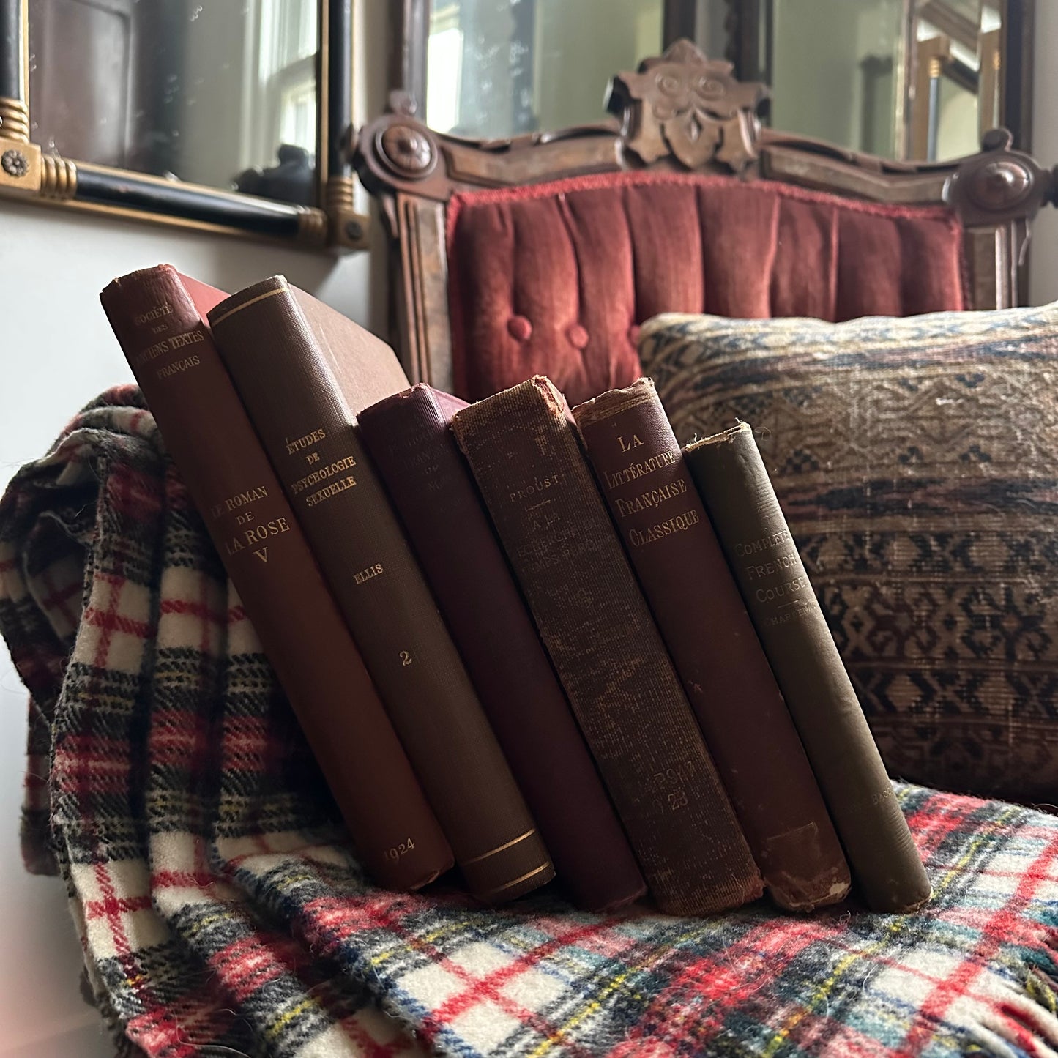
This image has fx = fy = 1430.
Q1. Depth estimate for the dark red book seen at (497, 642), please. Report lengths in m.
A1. 0.483

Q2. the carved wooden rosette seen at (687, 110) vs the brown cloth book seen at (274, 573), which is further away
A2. carved wooden rosette

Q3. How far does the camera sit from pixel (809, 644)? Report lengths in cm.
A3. 47.8

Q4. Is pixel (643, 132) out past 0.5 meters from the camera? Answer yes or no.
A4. yes

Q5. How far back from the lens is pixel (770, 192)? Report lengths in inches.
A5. 38.3

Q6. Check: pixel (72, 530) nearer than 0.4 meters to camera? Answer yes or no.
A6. no

